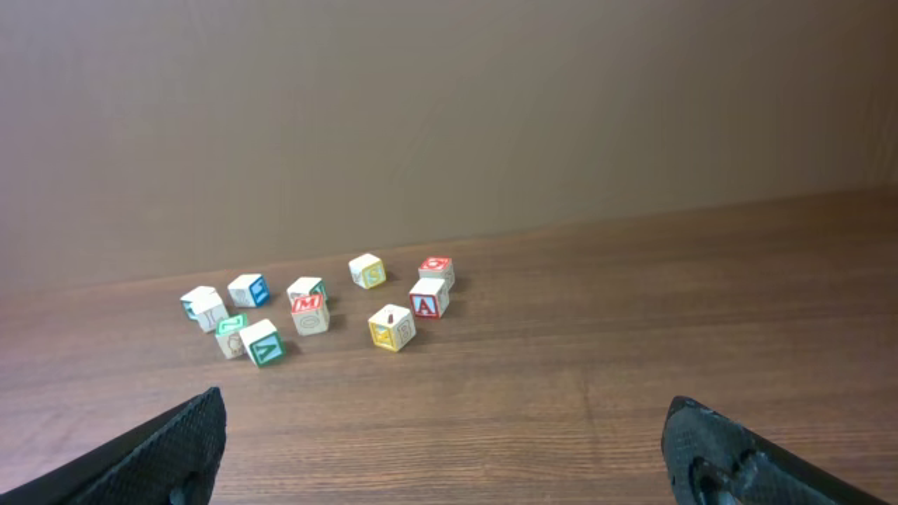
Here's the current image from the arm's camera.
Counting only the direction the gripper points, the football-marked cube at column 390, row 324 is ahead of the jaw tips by 27.9 centimetres.
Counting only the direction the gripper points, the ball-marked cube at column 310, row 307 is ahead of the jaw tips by 33.2 centimetres.
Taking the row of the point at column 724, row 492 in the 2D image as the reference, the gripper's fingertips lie above it.
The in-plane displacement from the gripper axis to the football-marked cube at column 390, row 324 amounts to 5.1 centimetres left and 16.3 centimetres down.
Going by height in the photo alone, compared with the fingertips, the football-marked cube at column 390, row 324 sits higher.
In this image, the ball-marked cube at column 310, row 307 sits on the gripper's left.
